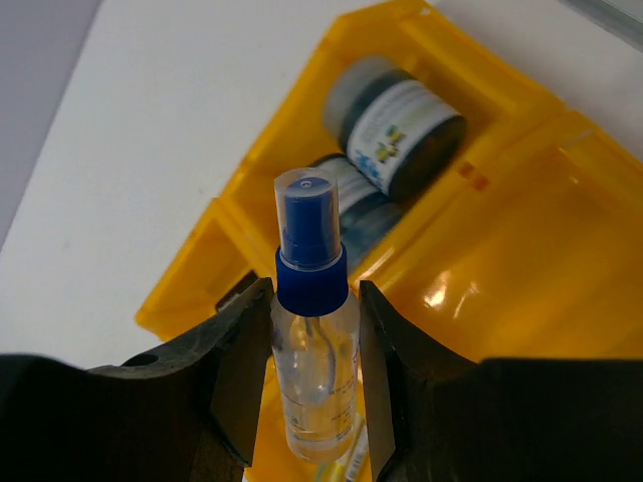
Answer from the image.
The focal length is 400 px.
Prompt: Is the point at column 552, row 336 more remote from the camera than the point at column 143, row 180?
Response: Nope.

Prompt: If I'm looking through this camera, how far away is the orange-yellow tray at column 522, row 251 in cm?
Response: Around 24 centimetres.

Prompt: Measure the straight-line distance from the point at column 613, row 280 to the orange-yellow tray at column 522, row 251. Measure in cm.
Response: Around 5 centimetres.

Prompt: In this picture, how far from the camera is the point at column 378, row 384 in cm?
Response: Around 8 centimetres.

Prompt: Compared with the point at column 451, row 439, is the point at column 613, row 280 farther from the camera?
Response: Yep.

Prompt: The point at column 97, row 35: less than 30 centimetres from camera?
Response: Nope.

